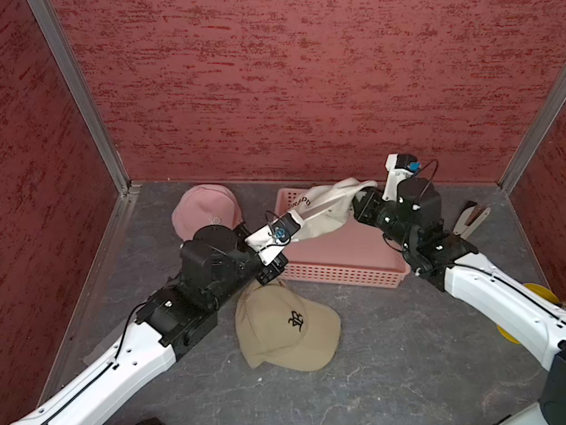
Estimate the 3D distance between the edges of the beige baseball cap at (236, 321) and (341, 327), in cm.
23.9
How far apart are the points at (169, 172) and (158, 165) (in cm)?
4.0
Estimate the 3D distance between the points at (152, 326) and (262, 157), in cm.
76.5
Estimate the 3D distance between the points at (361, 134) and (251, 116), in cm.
31.2
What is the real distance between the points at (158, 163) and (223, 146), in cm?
21.8
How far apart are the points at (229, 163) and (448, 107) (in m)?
0.643
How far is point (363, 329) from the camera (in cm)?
94.0
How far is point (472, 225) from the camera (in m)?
1.098
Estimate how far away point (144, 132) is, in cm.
112.7
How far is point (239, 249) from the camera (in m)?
0.615
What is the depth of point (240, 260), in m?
0.598
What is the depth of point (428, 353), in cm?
90.3
